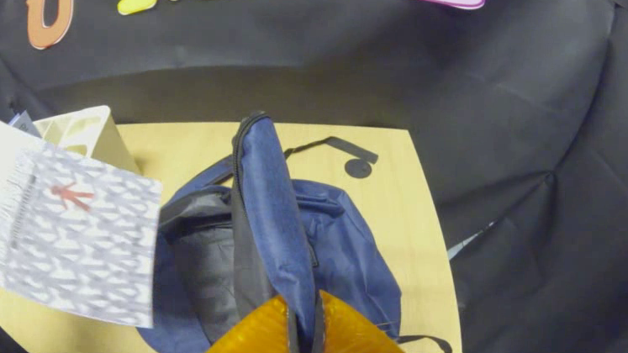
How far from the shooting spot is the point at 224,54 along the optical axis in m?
0.50

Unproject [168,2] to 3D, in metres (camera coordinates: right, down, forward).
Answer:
(-0.289, -0.418, 0.403)

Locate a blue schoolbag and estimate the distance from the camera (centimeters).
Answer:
(326, 246), 38.2 centimeters

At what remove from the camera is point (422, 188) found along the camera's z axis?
56.4 cm

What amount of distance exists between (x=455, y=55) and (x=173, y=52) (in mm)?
584

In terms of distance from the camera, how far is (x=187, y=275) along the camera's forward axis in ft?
1.25

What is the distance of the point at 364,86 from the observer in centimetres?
56.4

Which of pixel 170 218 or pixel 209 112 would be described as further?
pixel 209 112

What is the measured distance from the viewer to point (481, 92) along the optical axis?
503 millimetres

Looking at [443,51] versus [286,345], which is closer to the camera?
[286,345]

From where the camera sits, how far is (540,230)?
596mm

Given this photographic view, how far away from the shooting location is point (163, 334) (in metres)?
0.31

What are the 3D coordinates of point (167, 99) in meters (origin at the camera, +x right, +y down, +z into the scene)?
(-0.362, -0.227, 0.605)

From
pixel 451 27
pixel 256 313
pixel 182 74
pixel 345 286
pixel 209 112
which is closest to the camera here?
pixel 256 313

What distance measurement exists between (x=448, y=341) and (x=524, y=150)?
534 mm

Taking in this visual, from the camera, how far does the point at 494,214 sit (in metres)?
0.72

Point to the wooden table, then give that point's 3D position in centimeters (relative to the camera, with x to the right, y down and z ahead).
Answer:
(402, 204), at (17.7, 6.1, 53.2)

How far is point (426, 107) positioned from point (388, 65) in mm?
152

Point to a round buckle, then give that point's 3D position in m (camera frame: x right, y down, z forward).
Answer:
[358, 167], at (0.096, -0.023, 0.591)

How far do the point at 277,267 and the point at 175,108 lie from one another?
0.66 meters
